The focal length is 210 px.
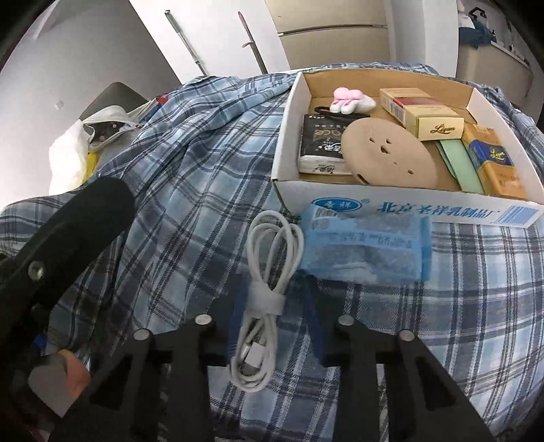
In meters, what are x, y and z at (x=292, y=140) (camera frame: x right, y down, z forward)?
(0.016, -0.066, 0.150)

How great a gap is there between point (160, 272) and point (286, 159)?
5.40 inches

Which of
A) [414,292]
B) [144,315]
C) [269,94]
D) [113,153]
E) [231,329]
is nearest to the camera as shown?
[231,329]

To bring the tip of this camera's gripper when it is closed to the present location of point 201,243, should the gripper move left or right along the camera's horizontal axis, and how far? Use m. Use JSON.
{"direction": "left", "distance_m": 0.059}

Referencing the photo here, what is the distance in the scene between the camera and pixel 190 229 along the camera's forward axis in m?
0.176

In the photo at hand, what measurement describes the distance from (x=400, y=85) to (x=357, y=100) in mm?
83

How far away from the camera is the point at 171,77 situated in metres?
2.438

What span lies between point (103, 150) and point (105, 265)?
0.826 ft

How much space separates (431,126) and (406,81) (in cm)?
10.1

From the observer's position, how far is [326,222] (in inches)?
4.62

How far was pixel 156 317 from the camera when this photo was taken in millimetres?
142

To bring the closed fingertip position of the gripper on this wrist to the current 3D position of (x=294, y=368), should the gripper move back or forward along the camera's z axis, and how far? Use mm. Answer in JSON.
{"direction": "back", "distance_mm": 24}

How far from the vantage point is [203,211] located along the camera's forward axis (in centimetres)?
18.0

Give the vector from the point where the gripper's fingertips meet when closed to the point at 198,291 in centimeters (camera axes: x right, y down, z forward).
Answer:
(-5.6, 1.2, 1.6)

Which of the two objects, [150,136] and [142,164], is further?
[150,136]

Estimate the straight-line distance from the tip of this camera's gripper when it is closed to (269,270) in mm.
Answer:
10

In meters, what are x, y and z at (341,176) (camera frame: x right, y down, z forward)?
(0.056, -0.040, 0.156)

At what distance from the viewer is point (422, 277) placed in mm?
92

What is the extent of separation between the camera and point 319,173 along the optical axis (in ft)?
0.524

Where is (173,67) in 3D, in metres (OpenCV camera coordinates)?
(-0.785, -1.281, 1.170)

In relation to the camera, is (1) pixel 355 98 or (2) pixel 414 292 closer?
(2) pixel 414 292

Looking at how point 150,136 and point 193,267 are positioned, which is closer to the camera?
point 193,267

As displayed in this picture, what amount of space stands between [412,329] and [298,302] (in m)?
0.077

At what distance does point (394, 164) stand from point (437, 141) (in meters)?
0.086

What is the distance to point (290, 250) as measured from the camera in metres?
0.119

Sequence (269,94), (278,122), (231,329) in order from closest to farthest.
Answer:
(231,329), (278,122), (269,94)

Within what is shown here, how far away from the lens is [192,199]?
19.7cm
